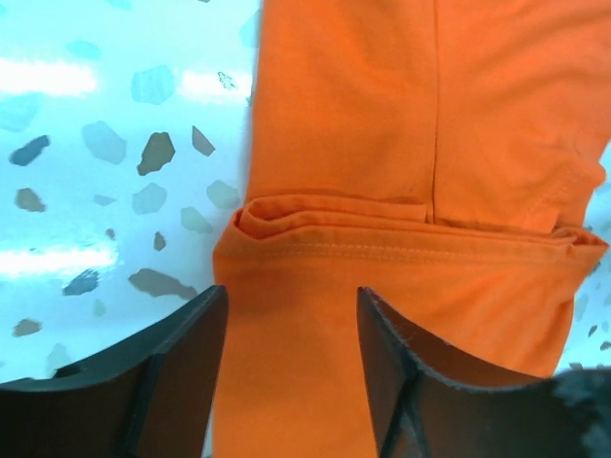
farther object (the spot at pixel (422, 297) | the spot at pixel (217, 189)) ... The spot at pixel (422, 297)
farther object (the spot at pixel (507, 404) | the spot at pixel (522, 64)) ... The spot at pixel (522, 64)
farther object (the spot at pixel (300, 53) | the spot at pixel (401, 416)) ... The spot at pixel (300, 53)
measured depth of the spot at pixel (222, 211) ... 17.7 cm
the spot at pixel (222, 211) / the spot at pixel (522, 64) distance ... 17.7 cm
